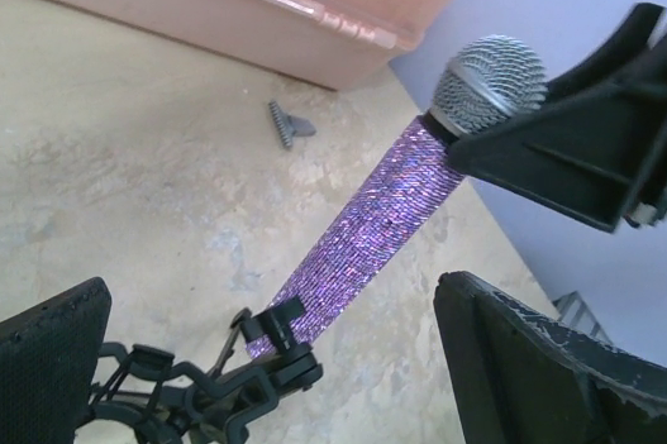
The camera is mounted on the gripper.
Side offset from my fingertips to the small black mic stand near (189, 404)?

left 3.9 centimetres

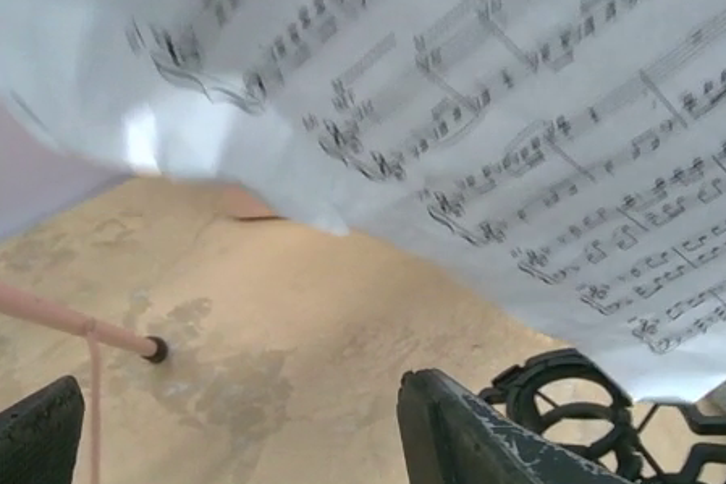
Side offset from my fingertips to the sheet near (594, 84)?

right 7.6 centimetres

